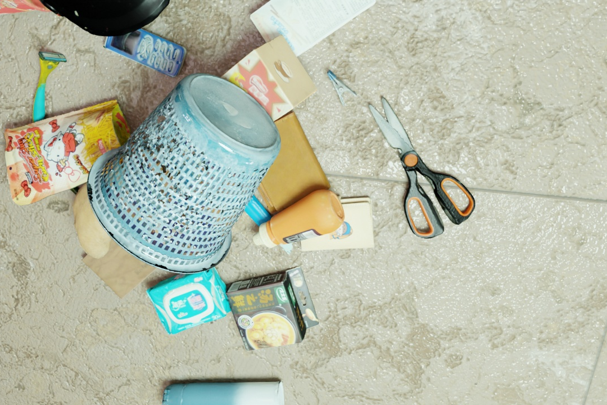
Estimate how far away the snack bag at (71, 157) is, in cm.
81.3
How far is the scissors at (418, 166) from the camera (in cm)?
76.6
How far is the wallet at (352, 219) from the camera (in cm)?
81.1
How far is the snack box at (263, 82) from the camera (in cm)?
72.5
